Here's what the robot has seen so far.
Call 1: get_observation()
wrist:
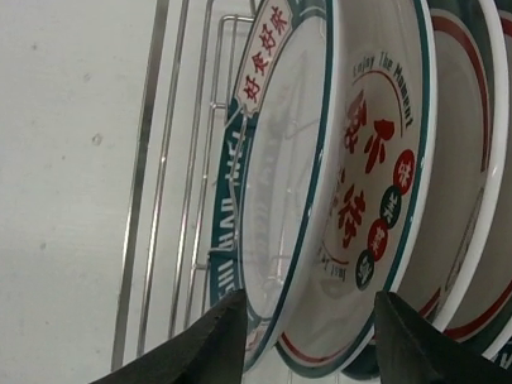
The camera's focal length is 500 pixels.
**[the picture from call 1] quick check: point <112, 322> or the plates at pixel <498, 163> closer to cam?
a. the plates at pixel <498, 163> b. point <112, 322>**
a

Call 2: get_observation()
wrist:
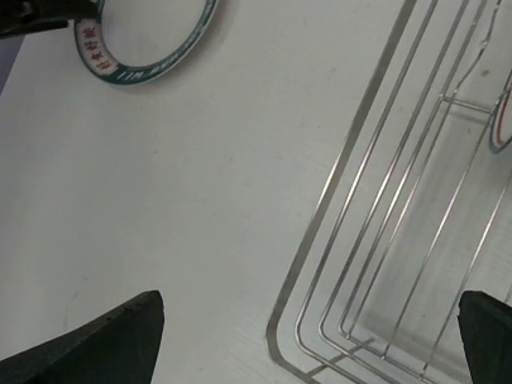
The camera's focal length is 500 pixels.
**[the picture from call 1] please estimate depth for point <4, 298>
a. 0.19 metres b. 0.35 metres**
b

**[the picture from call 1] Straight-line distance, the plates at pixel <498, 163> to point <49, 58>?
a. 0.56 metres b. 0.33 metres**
b

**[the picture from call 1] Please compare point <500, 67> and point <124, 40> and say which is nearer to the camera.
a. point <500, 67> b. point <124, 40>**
a

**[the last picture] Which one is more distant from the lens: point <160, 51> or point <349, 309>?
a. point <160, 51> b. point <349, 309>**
a

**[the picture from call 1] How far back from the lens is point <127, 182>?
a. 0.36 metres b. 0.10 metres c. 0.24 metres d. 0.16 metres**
a

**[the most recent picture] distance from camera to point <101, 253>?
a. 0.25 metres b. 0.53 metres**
b

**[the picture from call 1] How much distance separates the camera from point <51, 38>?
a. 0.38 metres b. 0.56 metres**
a

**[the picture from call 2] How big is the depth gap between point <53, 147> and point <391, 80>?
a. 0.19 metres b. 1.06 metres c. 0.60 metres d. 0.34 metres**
a

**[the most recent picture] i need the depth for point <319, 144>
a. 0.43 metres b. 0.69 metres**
a

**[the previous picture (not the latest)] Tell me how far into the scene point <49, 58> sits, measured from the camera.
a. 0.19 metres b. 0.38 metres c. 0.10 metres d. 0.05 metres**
b

